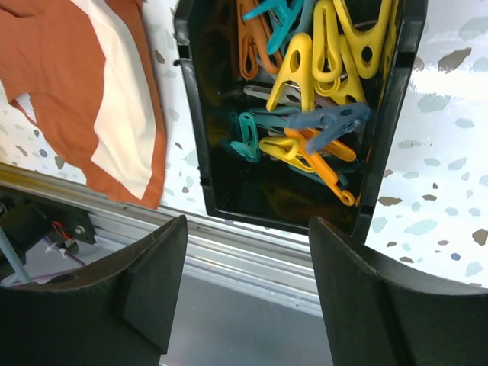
**When handing tools across in bottom-to-top image order, which of the yellow clip seen at [360, 41] or the blue clip seen at [339, 120] passes over first?
[A] the blue clip
[B] the yellow clip**
[A] the blue clip

**When laying out callouts, which side of the blue clip seen at [339, 120], right or left, is nearer the gripper?
[A] right
[B] left**
[B] left

**Which direction, left or right, would you tug the yellow clip seen at [360, 41] to get it farther from the middle of the image?
[A] right
[B] left**
[A] right

**Which object has less sideways clearance from the picture's right border, the yellow clip seen at [360, 41] or the teal clip seen at [248, 149]?
[A] the yellow clip
[B] the teal clip**
[A] the yellow clip

**Does the blue clip seen at [339, 120] lie within pixel columns width / 2 to width?
[A] no
[B] yes**
[B] yes

